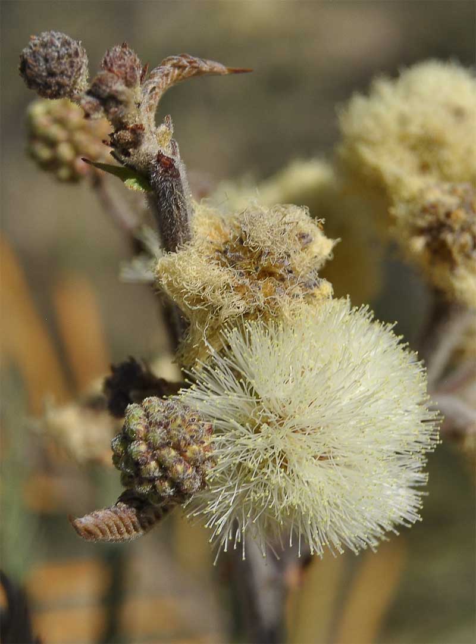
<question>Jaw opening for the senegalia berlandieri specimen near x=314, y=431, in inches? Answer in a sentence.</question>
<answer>The real-world width of the senegalia berlandieri specimen near x=314, y=431 is close to 0.7 in.</answer>
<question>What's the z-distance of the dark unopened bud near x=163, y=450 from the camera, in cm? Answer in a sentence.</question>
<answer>The dark unopened bud near x=163, y=450 lies at roughly 6.8 cm from the camera.</answer>
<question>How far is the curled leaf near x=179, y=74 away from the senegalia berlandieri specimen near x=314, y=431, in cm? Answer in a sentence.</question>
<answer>The curled leaf near x=179, y=74 and the senegalia berlandieri specimen near x=314, y=431 are 2.8 cm apart.</answer>
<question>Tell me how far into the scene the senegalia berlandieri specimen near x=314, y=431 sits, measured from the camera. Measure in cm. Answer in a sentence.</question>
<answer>The senegalia berlandieri specimen near x=314, y=431 sits 7.4 cm from the camera.</answer>
